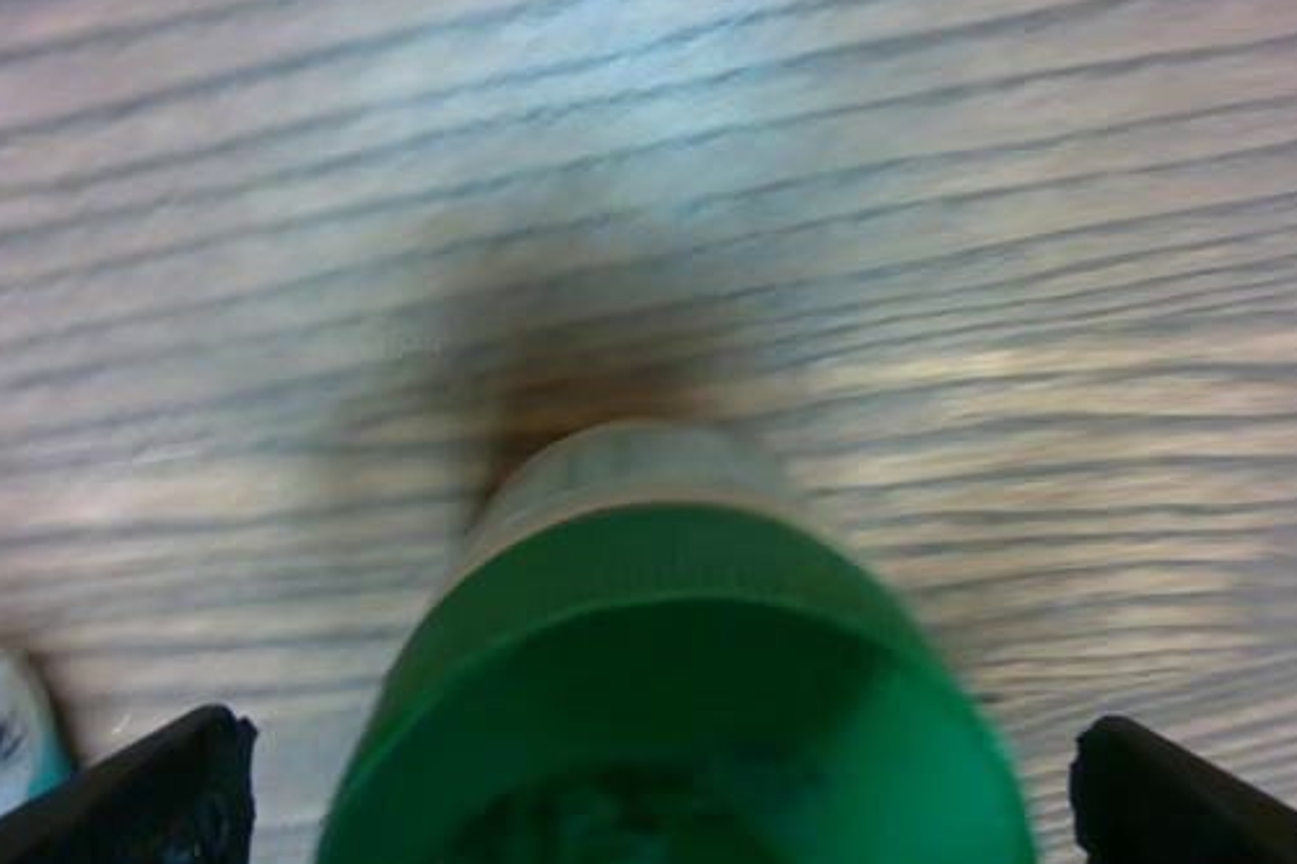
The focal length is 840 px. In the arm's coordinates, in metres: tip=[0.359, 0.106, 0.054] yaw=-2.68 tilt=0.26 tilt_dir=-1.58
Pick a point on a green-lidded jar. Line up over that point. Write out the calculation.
Green-lidded jar: pixel (678, 740)
Spot straight below the gripper: (683, 757)
Error right in the image: about -0.003 m
Error up in the image: about 0.016 m
Image right, in the arm's axes = (cos(yaw), sin(yaw)) = (cos(-2.68), sin(-2.68)) = (-0.895, -0.445)
Image up, in the arm's axes = (-sin(yaw), cos(yaw)) = (0.445, -0.895)
Move = error right * image right + error up * image up = -0.003 * (-0.895, -0.445) + 0.016 * (0.445, -0.895) = (0.010, -0.013) m
Target = tip + move = (0.359, 0.106) + (0.010, -0.013) = (0.369, 0.093) m
Length of the move = sqrt(0.010^2 + (-0.013)^2) = 0.016 m
Lined up before moving (within 0.02 m)? 0.016 < 0.02, so yes
